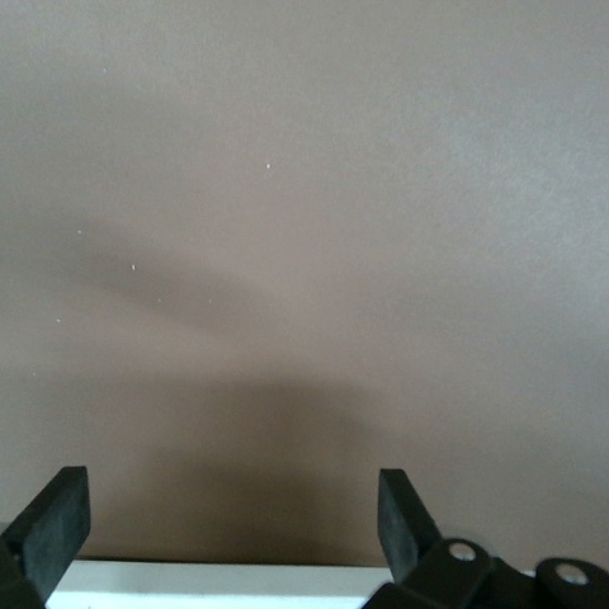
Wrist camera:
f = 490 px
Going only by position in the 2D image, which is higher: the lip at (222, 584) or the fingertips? the fingertips
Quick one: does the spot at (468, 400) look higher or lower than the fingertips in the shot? higher
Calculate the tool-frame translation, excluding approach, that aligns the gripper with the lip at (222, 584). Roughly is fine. left: 0.02 metres; down: 0.14 metres
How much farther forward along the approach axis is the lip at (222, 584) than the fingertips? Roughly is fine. 0.16 metres
